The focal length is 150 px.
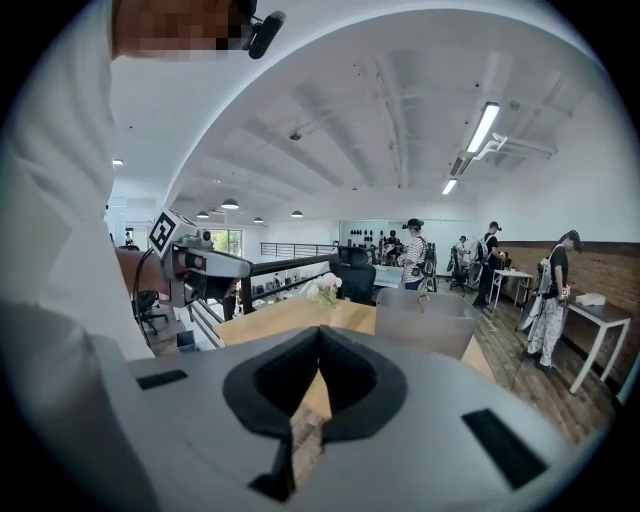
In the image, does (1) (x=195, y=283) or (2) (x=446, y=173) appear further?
(2) (x=446, y=173)

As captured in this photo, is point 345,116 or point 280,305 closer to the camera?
point 280,305

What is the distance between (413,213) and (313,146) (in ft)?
14.064

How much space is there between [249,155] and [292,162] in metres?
1.323

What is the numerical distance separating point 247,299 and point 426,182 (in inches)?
249.07

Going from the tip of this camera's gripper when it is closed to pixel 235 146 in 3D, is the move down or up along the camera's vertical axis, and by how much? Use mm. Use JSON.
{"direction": "up", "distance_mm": 2829}

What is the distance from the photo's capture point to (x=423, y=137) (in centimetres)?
235.0

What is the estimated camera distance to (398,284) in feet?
5.298

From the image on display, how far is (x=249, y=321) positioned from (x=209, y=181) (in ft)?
19.235

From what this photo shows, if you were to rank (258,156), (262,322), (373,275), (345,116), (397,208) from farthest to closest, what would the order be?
(397,208) > (258,156) > (345,116) > (373,275) > (262,322)

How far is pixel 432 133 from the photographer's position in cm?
212.6

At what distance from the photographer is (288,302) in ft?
3.450

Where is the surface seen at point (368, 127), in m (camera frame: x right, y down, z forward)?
(1.047, -2.644, 2.540)

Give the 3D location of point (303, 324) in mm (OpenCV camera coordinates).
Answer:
(-83, 392, 785)

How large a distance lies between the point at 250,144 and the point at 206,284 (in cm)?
436.9

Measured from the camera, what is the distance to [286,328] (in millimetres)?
737

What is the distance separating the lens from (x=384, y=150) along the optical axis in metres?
3.300

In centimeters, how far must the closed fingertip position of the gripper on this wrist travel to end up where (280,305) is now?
98.1

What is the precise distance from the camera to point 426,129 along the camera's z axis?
6.834ft

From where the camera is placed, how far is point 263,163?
421.0cm

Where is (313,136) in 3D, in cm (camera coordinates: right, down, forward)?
(-12.0, -280.2, 308.6)

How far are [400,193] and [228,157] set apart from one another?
6.129m

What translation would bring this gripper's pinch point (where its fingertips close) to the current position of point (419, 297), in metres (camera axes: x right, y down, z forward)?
(0.467, 0.148, 0.494)

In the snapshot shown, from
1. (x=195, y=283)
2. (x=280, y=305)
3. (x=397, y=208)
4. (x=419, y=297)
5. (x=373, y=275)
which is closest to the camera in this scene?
(x=195, y=283)

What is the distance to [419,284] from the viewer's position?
1836mm

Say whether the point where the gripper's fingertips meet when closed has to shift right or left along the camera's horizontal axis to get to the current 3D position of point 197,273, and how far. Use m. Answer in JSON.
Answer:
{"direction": "left", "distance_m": 0.203}

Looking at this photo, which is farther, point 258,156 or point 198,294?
point 258,156
